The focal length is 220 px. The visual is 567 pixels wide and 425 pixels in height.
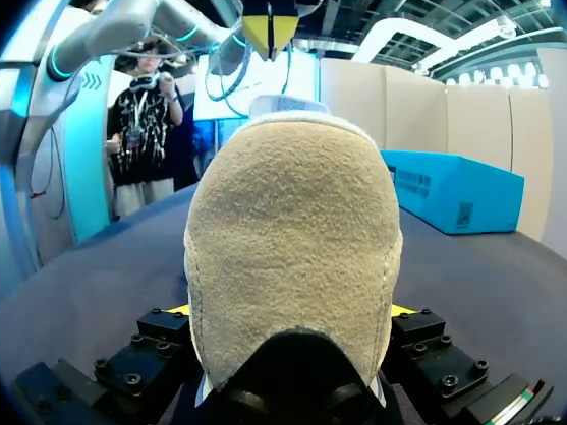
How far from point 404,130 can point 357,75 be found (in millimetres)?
709

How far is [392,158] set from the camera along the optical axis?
51.3 centimetres

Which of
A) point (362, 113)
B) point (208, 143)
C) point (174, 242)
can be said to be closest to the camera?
point (174, 242)

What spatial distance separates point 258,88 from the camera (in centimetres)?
155.9

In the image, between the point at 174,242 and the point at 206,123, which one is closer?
the point at 174,242

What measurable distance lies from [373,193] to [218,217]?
0.152 ft

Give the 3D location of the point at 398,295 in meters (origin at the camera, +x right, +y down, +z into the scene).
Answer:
(0.104, 0.074, 0.163)

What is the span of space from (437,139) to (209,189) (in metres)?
2.483

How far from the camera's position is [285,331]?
5.2 cm

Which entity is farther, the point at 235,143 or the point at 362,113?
the point at 362,113

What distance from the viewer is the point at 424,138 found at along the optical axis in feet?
5.797

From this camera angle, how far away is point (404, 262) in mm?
219

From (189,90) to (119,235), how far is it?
2377 mm

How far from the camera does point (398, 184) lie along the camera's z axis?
1.589 ft

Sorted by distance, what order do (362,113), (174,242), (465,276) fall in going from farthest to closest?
(362,113)
(174,242)
(465,276)

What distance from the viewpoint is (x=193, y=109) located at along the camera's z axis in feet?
5.306

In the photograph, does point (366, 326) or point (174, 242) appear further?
point (174, 242)

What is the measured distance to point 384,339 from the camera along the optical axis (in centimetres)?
5.9

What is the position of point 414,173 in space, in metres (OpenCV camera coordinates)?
(0.290, -0.090, 0.407)

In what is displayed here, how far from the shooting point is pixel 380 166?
0.064 metres

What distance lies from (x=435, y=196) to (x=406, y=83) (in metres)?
2.052

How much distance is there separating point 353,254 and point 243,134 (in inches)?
1.93

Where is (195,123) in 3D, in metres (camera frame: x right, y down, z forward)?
(-0.868, -0.884, 1.867)
